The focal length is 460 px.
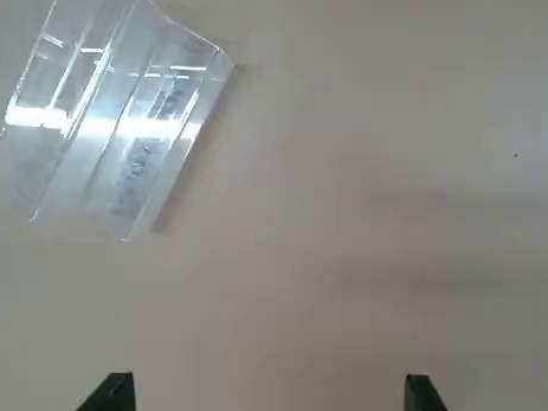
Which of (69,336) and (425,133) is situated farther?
(69,336)

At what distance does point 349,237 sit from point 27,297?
1.395 ft

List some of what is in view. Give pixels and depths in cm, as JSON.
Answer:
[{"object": "holder", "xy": [95, 137], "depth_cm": 57.6}]

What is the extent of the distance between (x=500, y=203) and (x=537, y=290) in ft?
0.407

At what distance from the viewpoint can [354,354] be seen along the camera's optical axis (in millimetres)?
581

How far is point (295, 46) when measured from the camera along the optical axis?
55.8cm

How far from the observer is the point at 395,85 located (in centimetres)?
55.3

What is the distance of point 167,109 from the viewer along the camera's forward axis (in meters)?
0.568

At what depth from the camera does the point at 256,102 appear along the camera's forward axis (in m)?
0.567

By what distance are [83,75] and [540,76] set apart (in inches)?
21.56

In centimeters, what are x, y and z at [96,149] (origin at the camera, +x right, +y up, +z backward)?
(-21.7, 6.8, -57.8)

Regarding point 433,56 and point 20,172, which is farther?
point 20,172

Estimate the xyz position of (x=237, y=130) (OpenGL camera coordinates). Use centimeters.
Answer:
(-4.4, 9.1, -57.1)

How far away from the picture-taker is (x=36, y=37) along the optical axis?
0.570m

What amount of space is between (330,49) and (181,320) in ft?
1.266

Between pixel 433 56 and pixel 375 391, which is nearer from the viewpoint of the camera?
pixel 433 56

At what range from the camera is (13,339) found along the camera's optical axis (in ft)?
2.008

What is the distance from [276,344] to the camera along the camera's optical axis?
58.8cm
